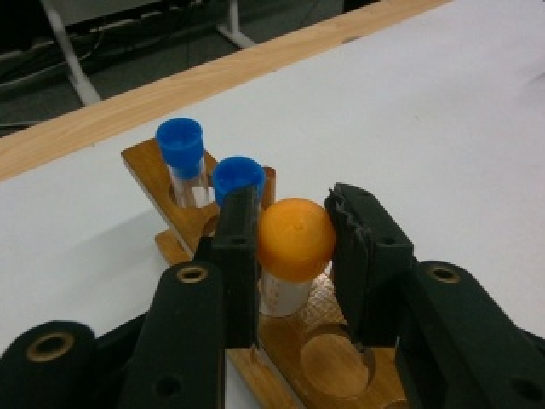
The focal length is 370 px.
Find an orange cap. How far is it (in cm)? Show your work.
Position in the image: (297, 236)
Opposite edges: (296, 198), (296, 282)
Size in the image = 282 − 198 = 84 px
Real size ≈ 2.0 cm
Depth = focal length × real size / size in the image = 370 × 2.0 / 84 = 8.8 cm
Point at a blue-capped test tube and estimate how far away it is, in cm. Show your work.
Position in the image: (179, 133)
Opposite edges: (166, 165), (203, 160)
Size in the image = √((203 − 166)² + (165 − 160)²) = 37 px
Real size ≈ 1.4 cm
Depth = focal length × real size / size in the image = 370 × 1.4 / 37 = 14.0 cm
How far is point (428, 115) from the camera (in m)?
0.34
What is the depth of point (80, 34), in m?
1.81
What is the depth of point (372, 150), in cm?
30.8
